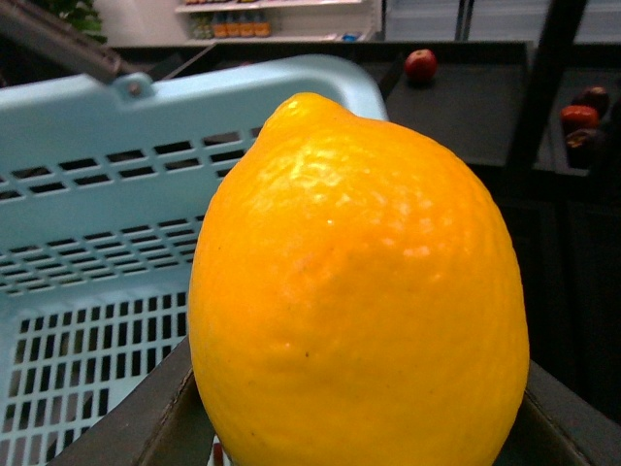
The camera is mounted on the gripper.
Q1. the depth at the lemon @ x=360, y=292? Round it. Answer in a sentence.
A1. The estimated depth of the lemon @ x=360, y=292 from the camera is 6 centimetres.

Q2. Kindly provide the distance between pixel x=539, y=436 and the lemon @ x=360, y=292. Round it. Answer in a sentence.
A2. Between pixel x=539, y=436 and the lemon @ x=360, y=292, the distance is 4 centimetres.

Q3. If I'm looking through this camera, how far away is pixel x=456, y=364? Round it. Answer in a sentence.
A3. From the lens, pixel x=456, y=364 is about 6 centimetres away.

